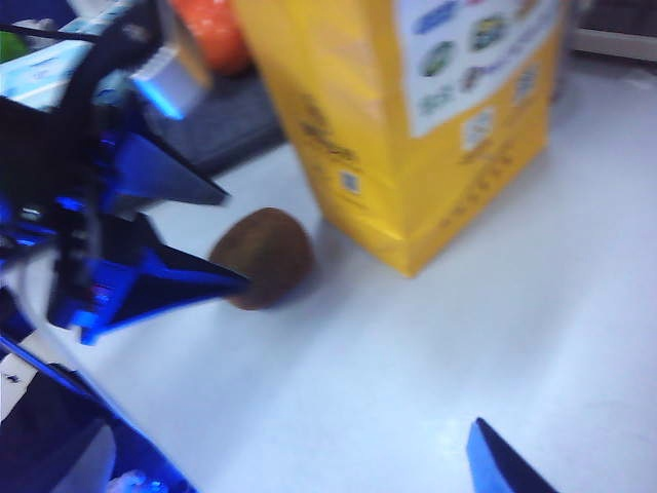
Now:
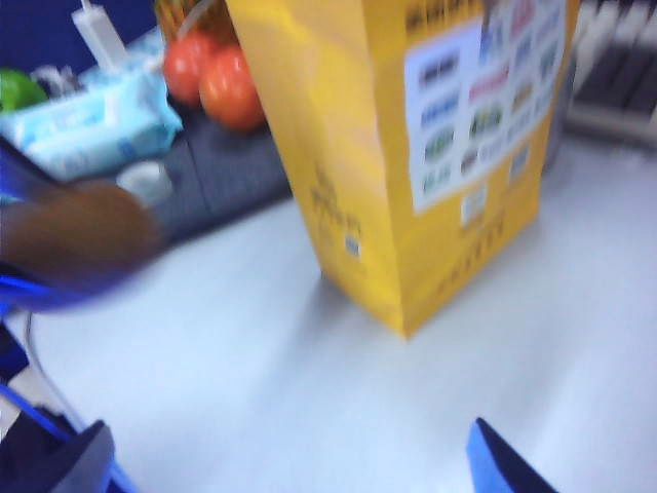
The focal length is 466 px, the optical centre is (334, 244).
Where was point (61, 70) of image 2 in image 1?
[39, 24]
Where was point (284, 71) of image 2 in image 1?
out of view
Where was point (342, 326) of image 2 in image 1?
[343, 269]
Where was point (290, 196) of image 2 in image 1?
[284, 141]
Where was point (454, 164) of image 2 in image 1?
[454, 82]
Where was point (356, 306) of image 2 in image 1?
[358, 246]
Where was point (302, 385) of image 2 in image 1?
[304, 329]
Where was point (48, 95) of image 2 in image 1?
[28, 48]
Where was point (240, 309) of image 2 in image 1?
hidden
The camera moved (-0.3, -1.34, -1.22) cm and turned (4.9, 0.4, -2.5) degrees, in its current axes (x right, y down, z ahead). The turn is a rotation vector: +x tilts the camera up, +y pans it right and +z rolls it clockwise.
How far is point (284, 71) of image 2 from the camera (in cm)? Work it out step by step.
Same point in image 1: out of view, so can't triangulate
Depth by eye ~ 22.0 cm
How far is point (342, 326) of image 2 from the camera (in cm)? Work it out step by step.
Same point in image 1: (343, 269)
Lens distortion: small
Corrected for the turn = (343, 269) rotated by (-4.9, -0.4, 2.5) degrees = (338, 310)
Shift in y = 310 - 326 = -16 px
Pixels from centre = 310 - 244 = 66 px
Depth = (focal length * move down - pixels from centre * move ahead) / shift = (466 * (-1.34) - 66 * (-1.22)) / (-16) = (-624.44 - (-80.52)) / (-16) = -543.92 / (-16) = 34.0 cm
